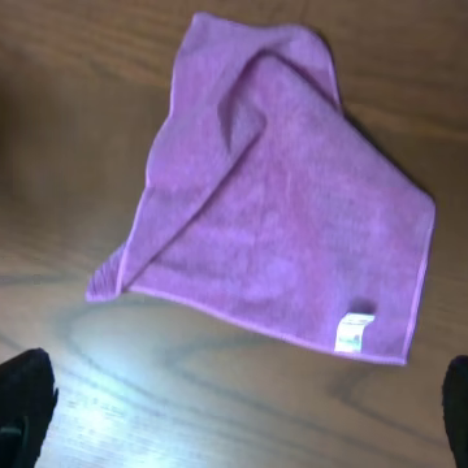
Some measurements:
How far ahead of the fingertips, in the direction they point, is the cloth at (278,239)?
In the pointing direction, the distance still to close between the jaws and the cloth at (278,239) is 9.3 in.
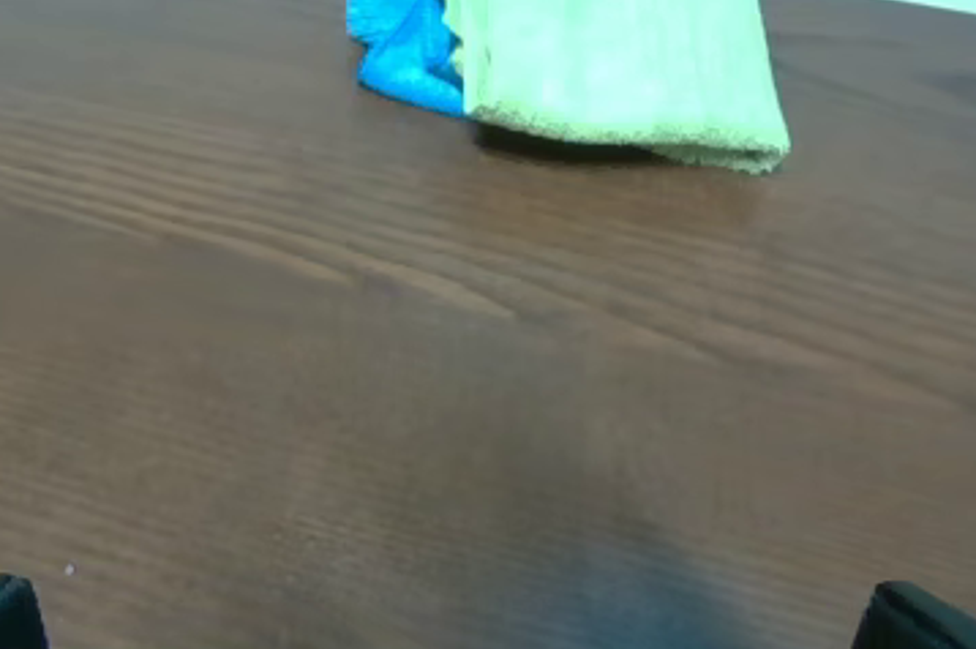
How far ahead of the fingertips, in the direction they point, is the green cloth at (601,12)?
In the pointing direction, the distance still to close between the jaws and the green cloth at (601,12) is 13.0 in.
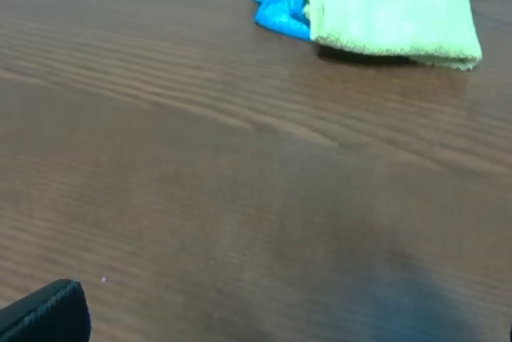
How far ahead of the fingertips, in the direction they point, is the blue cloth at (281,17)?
In the pointing direction, the distance still to close between the jaws and the blue cloth is 13.7 in.
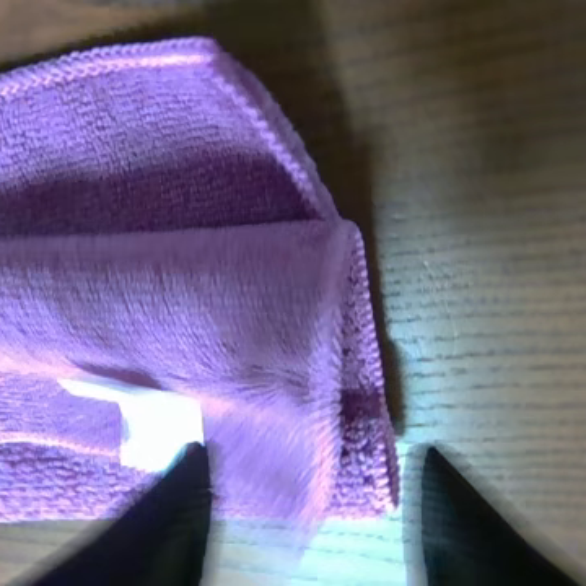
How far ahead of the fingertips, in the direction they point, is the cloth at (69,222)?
In the pointing direction, the distance still to close between the jaws and the cloth is 2.0 in.
